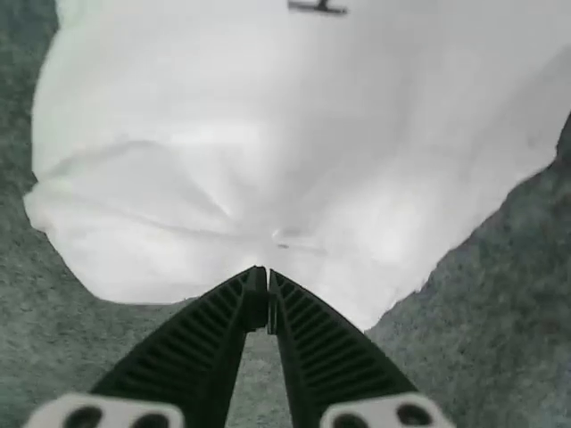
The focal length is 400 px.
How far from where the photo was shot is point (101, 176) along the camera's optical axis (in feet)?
0.489

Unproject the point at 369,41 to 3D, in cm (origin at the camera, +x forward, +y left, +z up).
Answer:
(15.1, -3.3, 6.3)

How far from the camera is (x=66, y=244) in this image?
151mm

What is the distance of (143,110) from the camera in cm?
15.1

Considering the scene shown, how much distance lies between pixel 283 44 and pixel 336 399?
0.403 ft

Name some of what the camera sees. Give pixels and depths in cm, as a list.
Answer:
- white shirt (294, 152): 16.3 cm

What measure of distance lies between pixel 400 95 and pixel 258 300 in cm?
9.8

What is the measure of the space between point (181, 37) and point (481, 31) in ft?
0.359

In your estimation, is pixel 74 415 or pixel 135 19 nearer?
pixel 74 415

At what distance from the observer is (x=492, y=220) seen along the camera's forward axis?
7.09 inches

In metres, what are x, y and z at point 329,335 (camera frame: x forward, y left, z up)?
(0.099, -0.012, -0.031)

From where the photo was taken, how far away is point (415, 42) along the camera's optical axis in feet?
0.494

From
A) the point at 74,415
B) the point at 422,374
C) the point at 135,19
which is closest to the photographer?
the point at 74,415

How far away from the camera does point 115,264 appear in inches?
6.14

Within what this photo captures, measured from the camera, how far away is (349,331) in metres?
0.100

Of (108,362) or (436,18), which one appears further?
(108,362)

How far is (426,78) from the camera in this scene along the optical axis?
156mm

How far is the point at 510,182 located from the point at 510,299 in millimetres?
65
